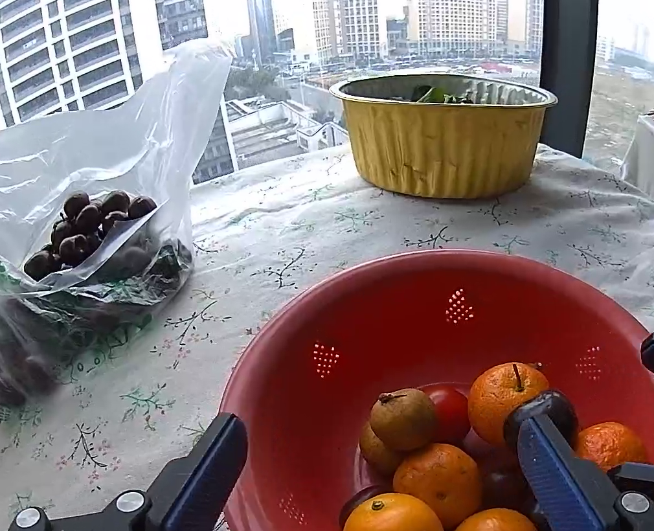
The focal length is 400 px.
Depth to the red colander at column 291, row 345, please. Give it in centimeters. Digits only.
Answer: 18.2
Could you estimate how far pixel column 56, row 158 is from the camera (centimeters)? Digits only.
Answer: 26.7
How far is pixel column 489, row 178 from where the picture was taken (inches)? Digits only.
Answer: 13.9
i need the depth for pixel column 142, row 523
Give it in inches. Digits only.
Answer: 2.5
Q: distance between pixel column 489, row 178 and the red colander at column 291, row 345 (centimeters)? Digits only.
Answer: 27.0
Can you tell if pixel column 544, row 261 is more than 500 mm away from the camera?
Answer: No
